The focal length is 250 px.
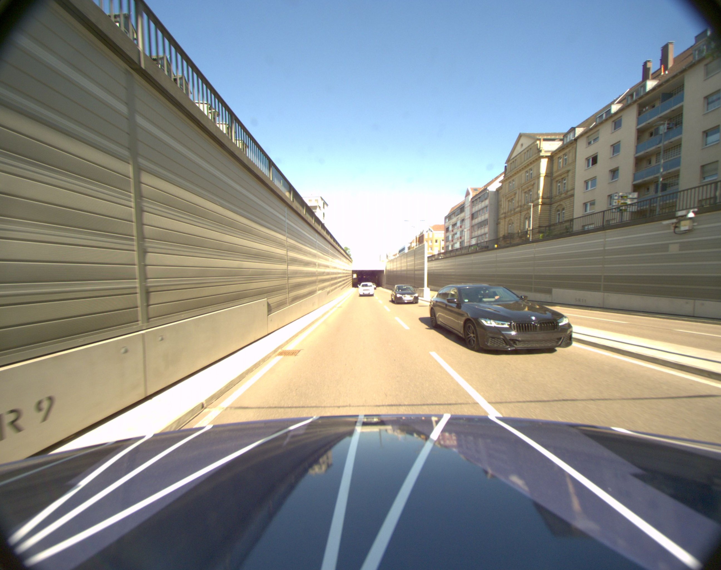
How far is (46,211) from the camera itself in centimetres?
222

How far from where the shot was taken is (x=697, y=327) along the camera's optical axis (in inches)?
379

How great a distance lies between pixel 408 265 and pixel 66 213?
3090 cm

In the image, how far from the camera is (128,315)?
2.96 metres

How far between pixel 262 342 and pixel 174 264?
3.73 m

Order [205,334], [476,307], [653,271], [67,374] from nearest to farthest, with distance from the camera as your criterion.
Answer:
[67,374]
[205,334]
[476,307]
[653,271]

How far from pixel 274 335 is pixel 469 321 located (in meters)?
5.51

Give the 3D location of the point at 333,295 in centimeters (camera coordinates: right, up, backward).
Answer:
(-250, -65, -2243)

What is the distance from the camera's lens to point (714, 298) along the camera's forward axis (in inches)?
399

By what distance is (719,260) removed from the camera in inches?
394

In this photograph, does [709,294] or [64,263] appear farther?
[709,294]

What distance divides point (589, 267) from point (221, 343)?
66.6ft

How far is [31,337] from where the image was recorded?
2.10 m

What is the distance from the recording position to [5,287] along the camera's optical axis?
6.41 feet

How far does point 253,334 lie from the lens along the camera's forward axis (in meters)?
6.21

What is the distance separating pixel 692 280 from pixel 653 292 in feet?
4.97

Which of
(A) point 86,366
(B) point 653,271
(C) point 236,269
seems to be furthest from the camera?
(B) point 653,271

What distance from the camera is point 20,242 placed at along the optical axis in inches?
80.7

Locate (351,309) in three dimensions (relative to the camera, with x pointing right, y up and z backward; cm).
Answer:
(-66, -141, -1663)

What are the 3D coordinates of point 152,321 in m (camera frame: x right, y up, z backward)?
(-2.73, -0.44, -3.30)

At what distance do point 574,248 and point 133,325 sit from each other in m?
22.2

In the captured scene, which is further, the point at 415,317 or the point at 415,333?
the point at 415,317

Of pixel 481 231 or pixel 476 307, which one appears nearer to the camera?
pixel 476 307
